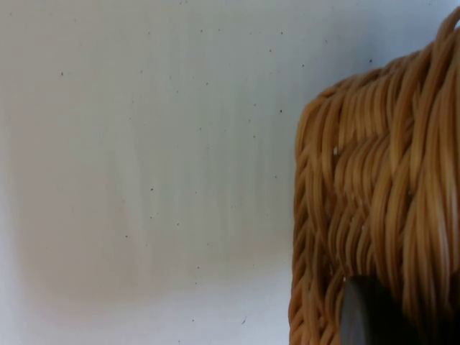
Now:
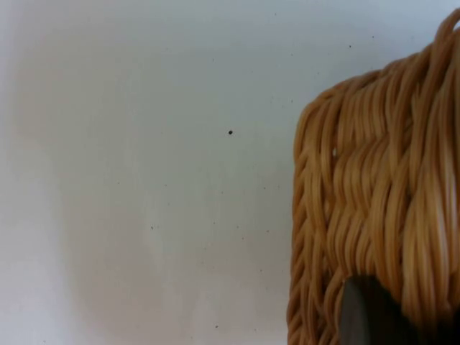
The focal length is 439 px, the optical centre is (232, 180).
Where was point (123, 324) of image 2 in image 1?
[38, 186]
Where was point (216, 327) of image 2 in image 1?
[150, 188]
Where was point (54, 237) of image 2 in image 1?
out of view
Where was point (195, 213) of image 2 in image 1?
[114, 58]
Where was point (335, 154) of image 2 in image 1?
moved
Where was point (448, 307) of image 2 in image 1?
on the gripper
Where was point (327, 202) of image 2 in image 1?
moved
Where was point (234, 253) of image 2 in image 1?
[166, 107]
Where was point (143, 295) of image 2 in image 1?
[58, 153]
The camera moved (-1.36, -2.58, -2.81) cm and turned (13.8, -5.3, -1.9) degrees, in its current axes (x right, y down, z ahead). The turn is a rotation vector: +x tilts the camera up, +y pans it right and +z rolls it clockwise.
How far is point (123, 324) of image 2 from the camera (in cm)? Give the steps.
Same point in image 1: (38, 186)
Lens distortion: small
Without the rotation = (38, 186) rotated by (-13.8, 5.3, 1.9) degrees = (78, 286)
Disparity in x = 78 - 123 = -45 px
Pixels from centre = 78 - 232 = -154 px
Depth = (focal length · move right - pixels from centre · move ahead) / disparity = (439 · (-1.36) - (-154) · (-2.81)) / (-45) = (-597.04 - 432.74) / (-45) = -1029.78 / (-45) = 22.9 cm
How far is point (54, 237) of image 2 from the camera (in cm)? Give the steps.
Same point in image 1: out of view, so can't triangulate
Depth by eye ≈ 21.7 cm
